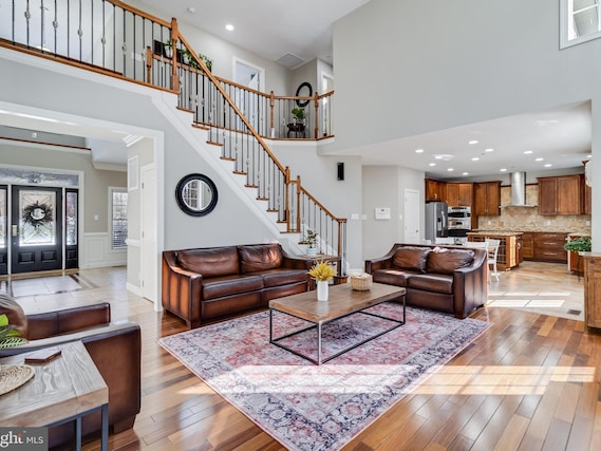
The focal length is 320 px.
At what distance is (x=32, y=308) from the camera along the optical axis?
4706 mm

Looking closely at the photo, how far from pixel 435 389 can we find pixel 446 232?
835 centimetres

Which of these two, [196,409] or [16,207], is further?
[16,207]

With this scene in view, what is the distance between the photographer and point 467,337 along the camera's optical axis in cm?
338

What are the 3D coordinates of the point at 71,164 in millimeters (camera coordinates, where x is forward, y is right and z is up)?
(8236, -5690, 1525)

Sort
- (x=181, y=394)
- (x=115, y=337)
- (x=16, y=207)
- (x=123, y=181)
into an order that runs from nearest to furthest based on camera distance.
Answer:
(x=115, y=337), (x=181, y=394), (x=16, y=207), (x=123, y=181)

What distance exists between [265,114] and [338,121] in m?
1.85

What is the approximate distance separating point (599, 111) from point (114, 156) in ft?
29.0

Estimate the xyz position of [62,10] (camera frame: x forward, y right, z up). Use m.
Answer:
(6.45, -4.62, 4.20)

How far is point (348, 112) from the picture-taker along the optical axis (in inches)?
244

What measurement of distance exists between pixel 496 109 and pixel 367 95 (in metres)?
2.29

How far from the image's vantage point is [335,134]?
6.48 m

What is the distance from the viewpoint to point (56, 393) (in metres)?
1.18

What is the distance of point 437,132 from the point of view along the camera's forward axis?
4.95 m

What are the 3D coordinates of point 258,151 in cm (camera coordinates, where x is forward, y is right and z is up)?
(644, -83, 147)

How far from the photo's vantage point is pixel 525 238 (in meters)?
9.10

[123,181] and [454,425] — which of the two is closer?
[454,425]

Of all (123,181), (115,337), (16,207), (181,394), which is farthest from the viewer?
(123,181)

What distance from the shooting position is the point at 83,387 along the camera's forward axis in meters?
1.22

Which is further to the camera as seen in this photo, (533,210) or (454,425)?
(533,210)

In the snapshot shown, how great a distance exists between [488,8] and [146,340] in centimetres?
599

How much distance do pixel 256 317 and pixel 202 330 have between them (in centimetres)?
71

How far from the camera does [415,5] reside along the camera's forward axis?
16.7ft
